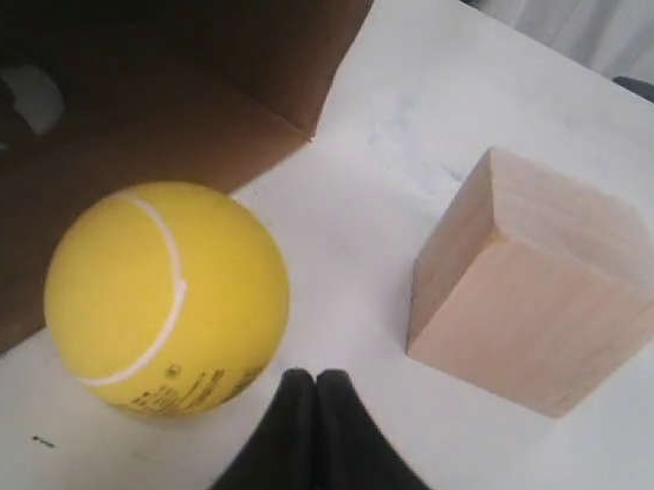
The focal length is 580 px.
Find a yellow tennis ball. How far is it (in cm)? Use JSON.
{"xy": [167, 299], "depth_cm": 11.5}
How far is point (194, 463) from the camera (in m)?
0.15
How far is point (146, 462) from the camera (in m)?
0.14
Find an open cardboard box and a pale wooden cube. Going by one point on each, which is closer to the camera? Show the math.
Open cardboard box: pixel (108, 142), depth ≈ 22.4 cm
Pale wooden cube: pixel (538, 296), depth ≈ 17.4 cm
Depths: 17.4 < 22.4
Closer to the camera: pale wooden cube
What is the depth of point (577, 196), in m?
0.20
